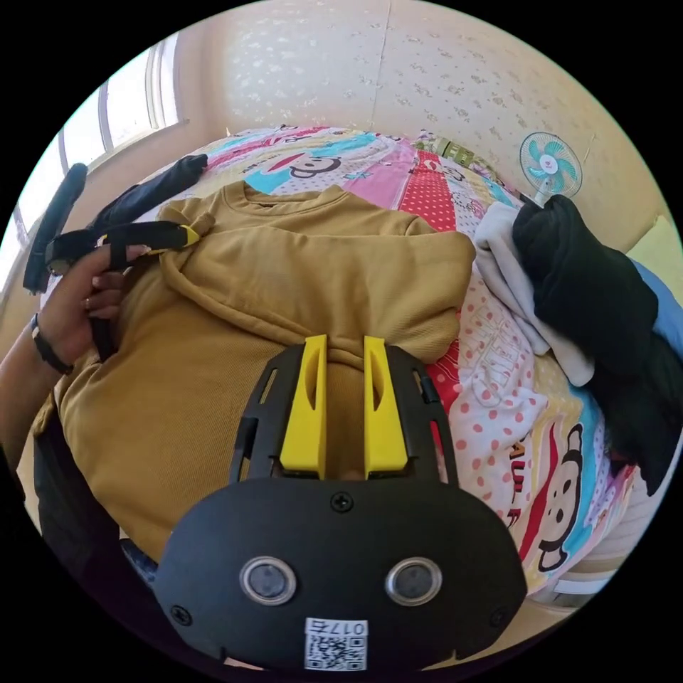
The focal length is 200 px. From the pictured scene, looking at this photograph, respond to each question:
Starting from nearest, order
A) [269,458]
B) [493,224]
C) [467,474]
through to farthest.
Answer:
[269,458]
[467,474]
[493,224]

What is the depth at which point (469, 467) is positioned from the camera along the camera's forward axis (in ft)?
0.410

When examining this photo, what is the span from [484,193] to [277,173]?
729 mm

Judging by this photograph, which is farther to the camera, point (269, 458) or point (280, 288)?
point (280, 288)

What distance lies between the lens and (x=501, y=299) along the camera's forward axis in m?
0.219

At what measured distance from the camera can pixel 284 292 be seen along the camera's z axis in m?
0.168

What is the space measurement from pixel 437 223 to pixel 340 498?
0.407 metres

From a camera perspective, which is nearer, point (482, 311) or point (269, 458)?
point (269, 458)

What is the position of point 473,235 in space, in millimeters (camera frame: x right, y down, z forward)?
(248, -212, 291)

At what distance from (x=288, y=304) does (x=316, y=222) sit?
6.27 inches

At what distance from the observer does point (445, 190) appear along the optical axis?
1.270 ft

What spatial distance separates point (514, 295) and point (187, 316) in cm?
39.2

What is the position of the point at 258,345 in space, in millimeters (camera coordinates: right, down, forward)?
(-71, -2, 161)

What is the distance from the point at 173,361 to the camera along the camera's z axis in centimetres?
14.4

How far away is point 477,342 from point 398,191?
1.239 ft

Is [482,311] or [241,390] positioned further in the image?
[482,311]

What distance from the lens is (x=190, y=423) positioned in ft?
0.400

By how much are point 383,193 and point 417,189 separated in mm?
106

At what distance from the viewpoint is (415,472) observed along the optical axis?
0.185 feet

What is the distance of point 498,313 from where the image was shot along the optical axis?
0.211 metres

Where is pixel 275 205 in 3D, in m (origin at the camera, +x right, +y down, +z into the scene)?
(-0.109, -0.235, 0.270)

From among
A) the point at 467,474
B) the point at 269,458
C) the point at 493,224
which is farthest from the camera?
the point at 493,224

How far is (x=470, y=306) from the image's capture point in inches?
8.17
